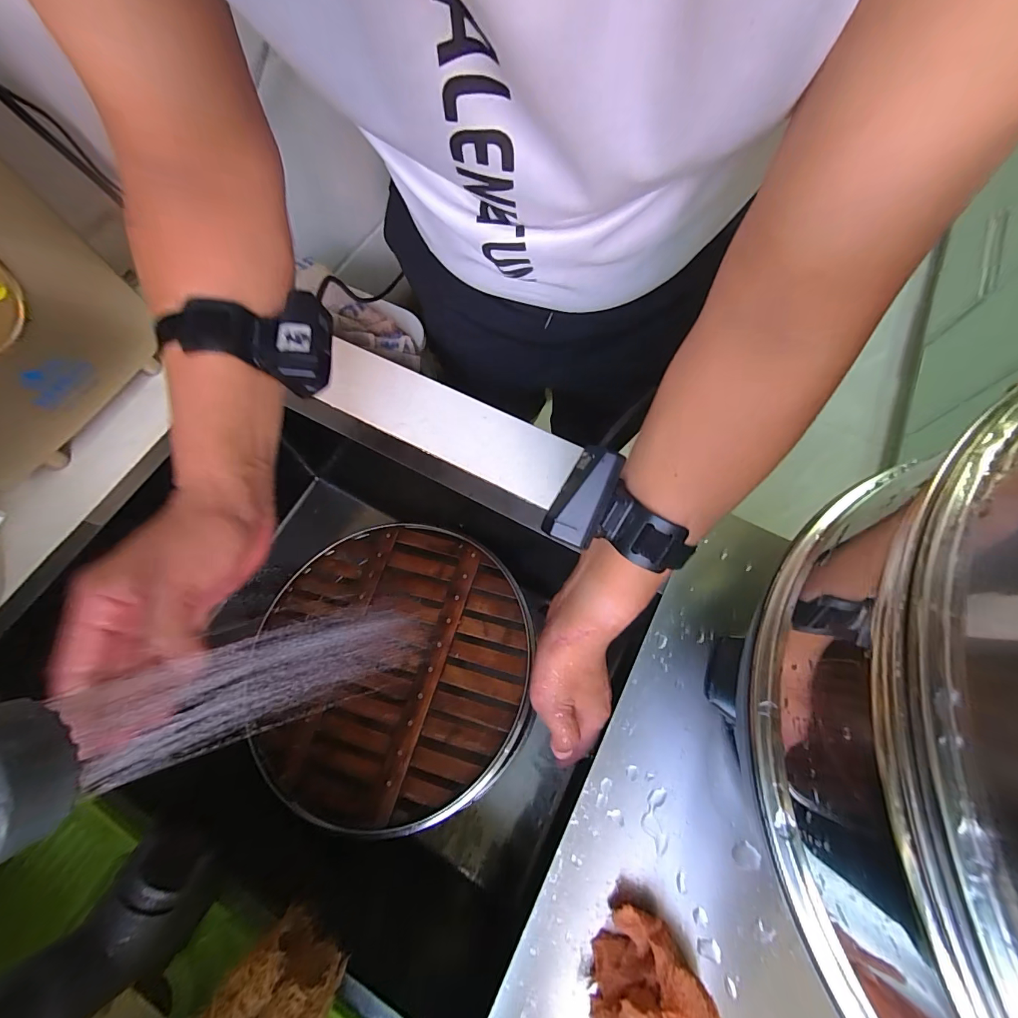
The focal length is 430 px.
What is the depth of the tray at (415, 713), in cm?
47.4
